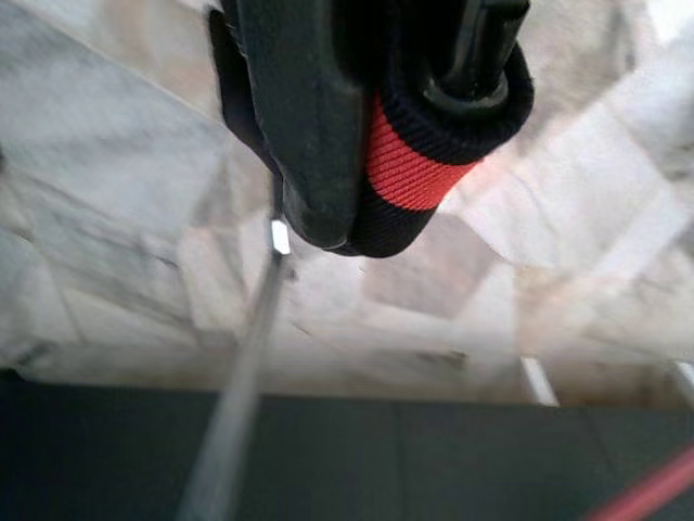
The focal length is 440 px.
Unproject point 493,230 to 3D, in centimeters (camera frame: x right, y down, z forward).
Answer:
(29.6, -4.7, 88.4)

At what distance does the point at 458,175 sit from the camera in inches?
2.47

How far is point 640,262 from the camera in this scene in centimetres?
90.3

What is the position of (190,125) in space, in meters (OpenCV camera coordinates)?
(-0.301, -0.248, 0.844)

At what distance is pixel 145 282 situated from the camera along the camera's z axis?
0.904 metres

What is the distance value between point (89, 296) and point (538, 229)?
36.12 inches

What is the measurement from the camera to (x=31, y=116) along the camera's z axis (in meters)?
0.860

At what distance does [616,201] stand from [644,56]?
26.1cm

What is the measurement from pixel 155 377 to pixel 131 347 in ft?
0.254

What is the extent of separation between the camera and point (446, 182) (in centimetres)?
6.3

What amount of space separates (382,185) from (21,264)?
1.092 m

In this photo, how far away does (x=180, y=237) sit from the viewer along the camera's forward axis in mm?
968

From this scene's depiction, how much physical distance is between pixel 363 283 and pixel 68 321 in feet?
1.942

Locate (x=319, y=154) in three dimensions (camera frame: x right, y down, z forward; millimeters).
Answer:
(-4, -14, 61)

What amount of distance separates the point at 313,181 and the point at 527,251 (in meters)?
0.912

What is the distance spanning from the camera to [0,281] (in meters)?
0.894

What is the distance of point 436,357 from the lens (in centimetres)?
91.7

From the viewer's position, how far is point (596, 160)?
2.718ft
